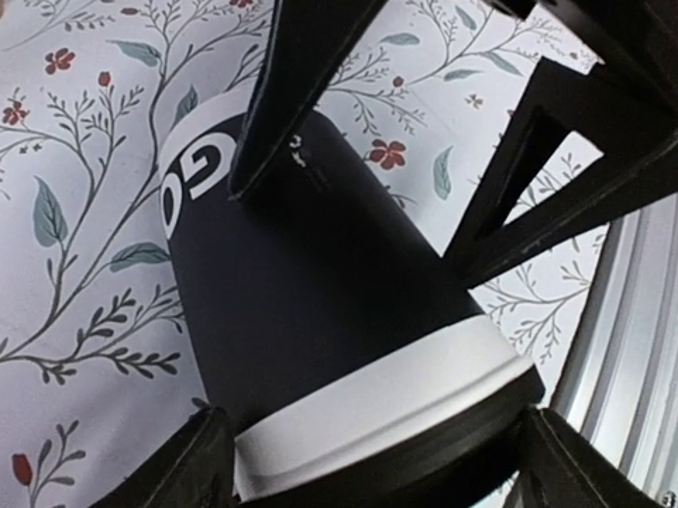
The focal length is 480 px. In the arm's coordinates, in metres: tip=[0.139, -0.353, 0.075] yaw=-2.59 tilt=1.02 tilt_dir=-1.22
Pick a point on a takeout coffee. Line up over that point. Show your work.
Takeout coffee: pixel (307, 284)
Where the gripper would land: (376, 434)
Gap right in the picture ~ -0.017 m
Gap up in the picture ~ 0.031 m
Picture right, in the arm's axes = (cos(yaw), sin(yaw)) = (cos(-2.59), sin(-2.59)) = (-0.852, -0.524)
Picture up, in the arm's axes = (-sin(yaw), cos(yaw)) = (0.524, -0.852)
Move = gap right * picture right + gap up * picture up = -0.017 * (-0.852, -0.524) + 0.031 * (0.524, -0.852) = (0.031, -0.018) m
Target = tip + move = (0.139, -0.353) + (0.031, -0.018) = (0.170, -0.371) m
Distance to move = sqrt(0.031**2 + (-0.018)**2) = 0.036 m
Already lined up (within 0.02 m)? 0.036 >= 0.02, so no
